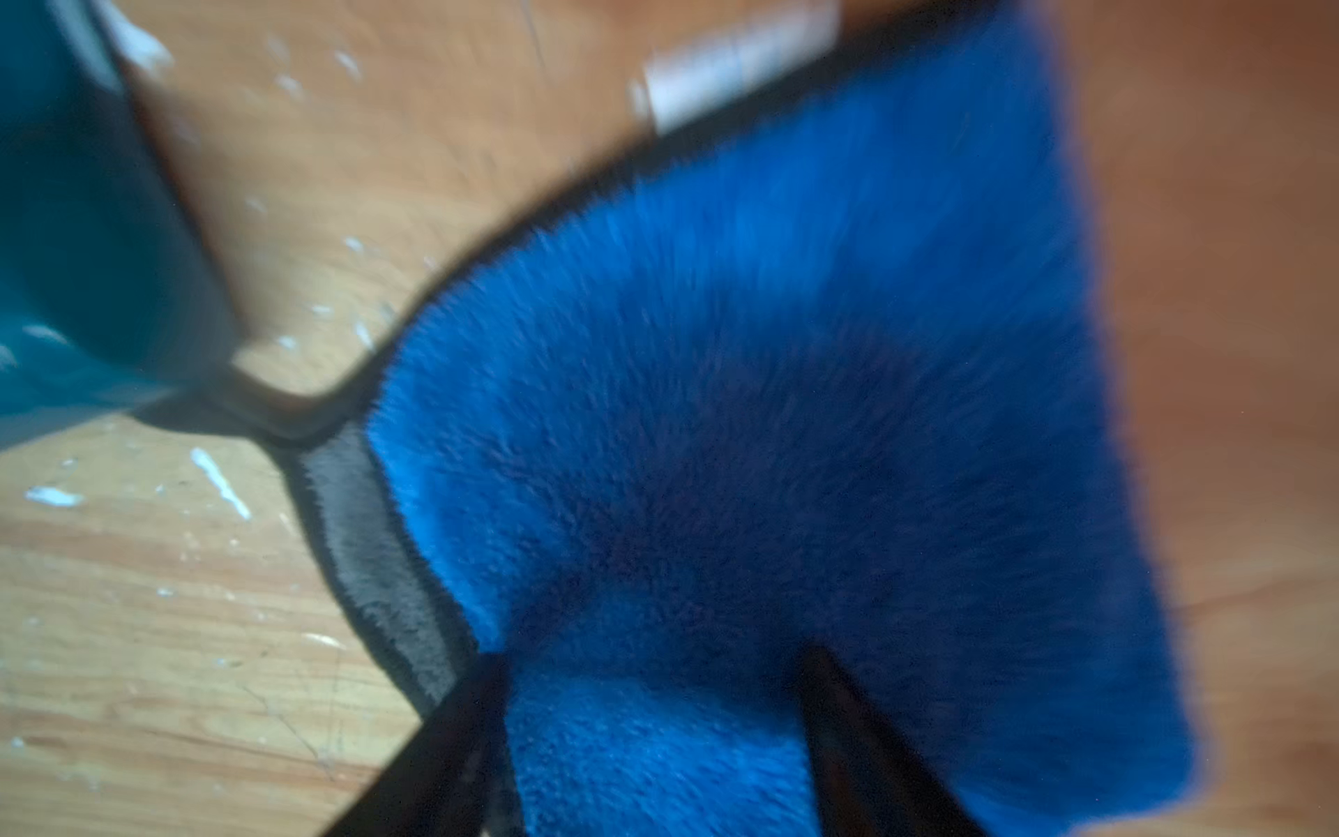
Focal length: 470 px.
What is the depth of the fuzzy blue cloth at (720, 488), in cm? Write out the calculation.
True span ≈ 14.7 cm
Opposite edges: (423, 554), (1105, 404)
Span in pixels = √((1105 − 423)² + (554 − 404)²) = 698 px
Distance from the camera = focal length × true span / span in pixels = 470 × 14.7 / 698 = 9.9 cm
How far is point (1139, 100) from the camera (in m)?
0.083
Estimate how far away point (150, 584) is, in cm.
12.1
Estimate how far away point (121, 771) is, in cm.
14.0
